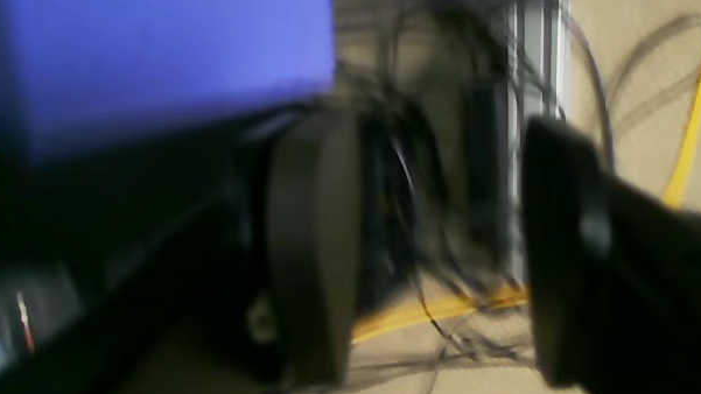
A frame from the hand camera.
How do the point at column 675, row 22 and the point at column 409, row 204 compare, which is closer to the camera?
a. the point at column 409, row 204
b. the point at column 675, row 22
b. the point at column 675, row 22
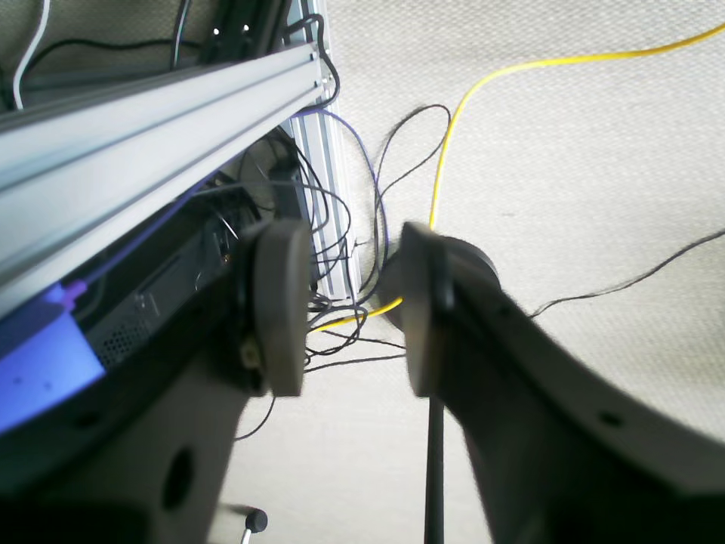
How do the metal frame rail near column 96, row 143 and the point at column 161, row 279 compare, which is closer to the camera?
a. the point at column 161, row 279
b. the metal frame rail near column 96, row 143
b. the metal frame rail near column 96, row 143
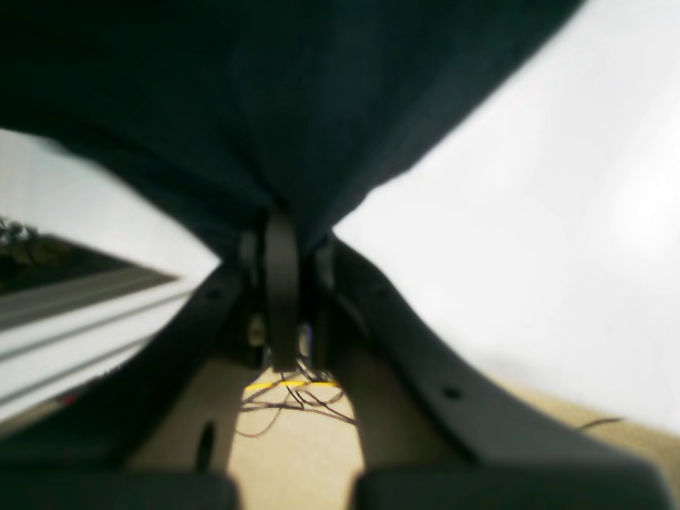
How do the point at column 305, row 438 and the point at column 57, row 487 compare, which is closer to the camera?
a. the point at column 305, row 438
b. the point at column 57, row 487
b. the point at column 57, row 487
